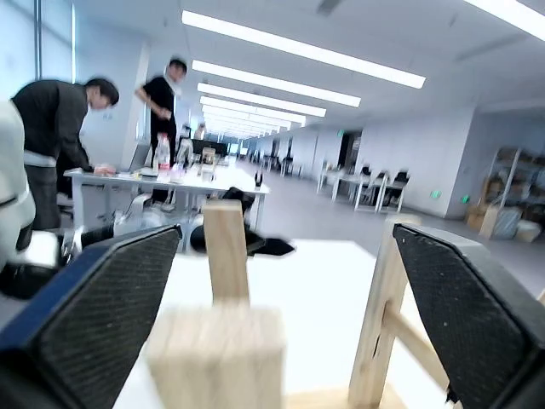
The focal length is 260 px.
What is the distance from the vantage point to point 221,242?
0.23 m

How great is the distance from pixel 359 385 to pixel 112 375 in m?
0.33

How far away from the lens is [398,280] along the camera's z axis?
0.885 ft

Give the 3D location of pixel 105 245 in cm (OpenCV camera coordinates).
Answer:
(-4.6, 0.7, 6.6)

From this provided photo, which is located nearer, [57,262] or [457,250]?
[457,250]

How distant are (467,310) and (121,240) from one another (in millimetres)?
88

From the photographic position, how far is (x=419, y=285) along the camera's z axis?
8.2 cm

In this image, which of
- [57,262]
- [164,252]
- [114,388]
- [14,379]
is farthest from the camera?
[57,262]

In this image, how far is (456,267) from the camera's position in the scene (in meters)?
0.07

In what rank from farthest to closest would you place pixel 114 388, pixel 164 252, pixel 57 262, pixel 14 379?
pixel 57 262 > pixel 164 252 > pixel 114 388 > pixel 14 379

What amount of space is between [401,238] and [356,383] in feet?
0.96

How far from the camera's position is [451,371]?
67 millimetres

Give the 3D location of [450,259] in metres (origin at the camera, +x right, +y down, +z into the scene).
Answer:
(0.043, 0.011, 0.067)

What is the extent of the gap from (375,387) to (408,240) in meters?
0.30

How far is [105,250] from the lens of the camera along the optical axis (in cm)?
6.4

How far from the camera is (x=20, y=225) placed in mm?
301

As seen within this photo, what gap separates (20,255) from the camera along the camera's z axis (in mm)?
299

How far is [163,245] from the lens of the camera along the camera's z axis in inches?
3.43

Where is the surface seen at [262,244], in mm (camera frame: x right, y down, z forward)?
(-28, 39, 354)

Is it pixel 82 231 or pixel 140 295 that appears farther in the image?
pixel 82 231

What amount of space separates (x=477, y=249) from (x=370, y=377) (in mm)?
301

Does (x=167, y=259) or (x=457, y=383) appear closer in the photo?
(x=457, y=383)
